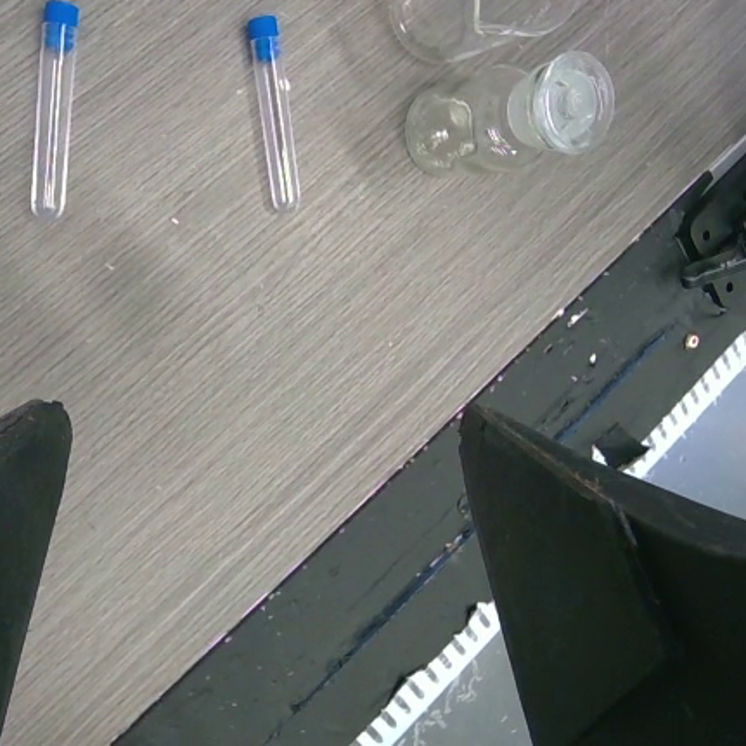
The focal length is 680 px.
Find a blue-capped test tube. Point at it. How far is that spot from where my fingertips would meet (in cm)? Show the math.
Where the fingertips would meet: at (263, 417), depth ≈ 14.9 cm
Blue-capped test tube: at (59, 18), depth ≈ 26.3 cm
Ahead = object depth − fingertip depth = 26.3 − 14.9 = 11.4 cm
Right of the fingertips ≈ -8.2 cm
Down from the fingertips ≈ -14.1 cm
Distance = √(ahead² + right² + down²) = √(11.4² + (-8.2)² + (-14.1)²) = 19.9 cm
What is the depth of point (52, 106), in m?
0.273
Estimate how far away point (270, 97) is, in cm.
30.4
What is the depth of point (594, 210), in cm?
38.3
